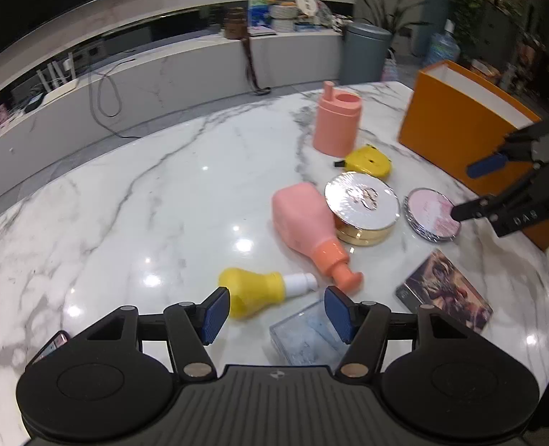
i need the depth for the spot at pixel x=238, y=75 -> 117.3 cm.
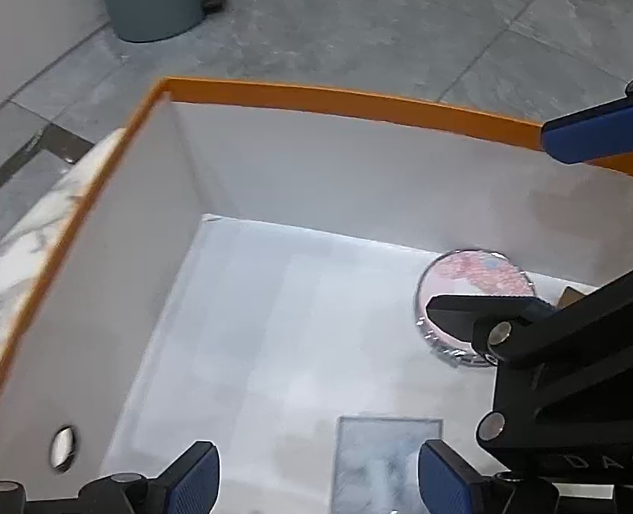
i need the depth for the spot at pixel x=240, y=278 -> 32.4 cm.
